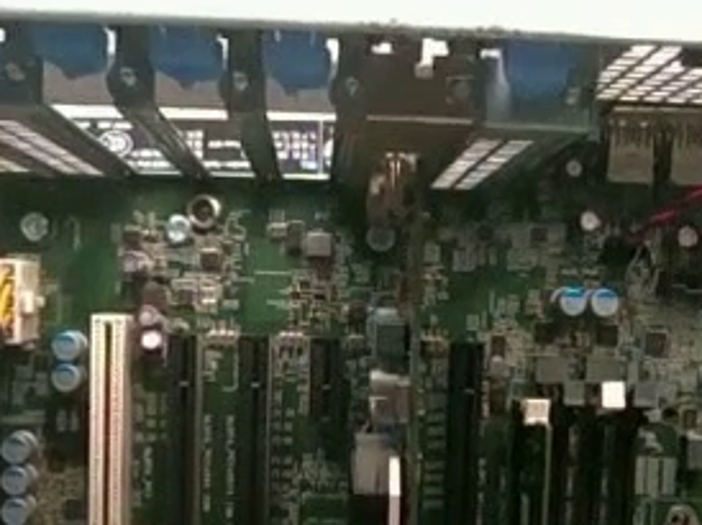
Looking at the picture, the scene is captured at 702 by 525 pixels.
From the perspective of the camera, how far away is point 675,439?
298 mm

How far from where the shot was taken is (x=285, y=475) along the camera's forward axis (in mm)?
294

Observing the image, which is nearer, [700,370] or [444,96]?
[444,96]

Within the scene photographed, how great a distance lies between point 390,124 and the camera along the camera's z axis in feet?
0.629

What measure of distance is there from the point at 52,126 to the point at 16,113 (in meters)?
0.019

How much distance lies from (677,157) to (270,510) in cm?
15.5

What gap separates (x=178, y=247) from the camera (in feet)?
0.973

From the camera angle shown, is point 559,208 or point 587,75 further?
point 559,208

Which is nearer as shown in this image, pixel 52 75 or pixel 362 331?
pixel 52 75

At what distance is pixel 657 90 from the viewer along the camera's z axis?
253mm

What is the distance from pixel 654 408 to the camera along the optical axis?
287 millimetres

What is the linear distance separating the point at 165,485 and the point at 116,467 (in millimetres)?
18

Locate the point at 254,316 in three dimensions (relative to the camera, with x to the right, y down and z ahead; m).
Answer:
(-0.028, 0.016, 0.297)

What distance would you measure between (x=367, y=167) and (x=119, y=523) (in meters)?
0.122

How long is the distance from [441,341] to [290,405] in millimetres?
48

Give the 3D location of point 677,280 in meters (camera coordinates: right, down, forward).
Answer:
(0.095, 0.005, 0.295)

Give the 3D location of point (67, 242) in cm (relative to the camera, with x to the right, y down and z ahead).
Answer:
(-8.2, -0.6, 29.6)

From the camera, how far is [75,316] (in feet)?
0.966

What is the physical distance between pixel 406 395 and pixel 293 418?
0.253 feet

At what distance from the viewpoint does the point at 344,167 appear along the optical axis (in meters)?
0.267

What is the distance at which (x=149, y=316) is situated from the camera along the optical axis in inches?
11.32
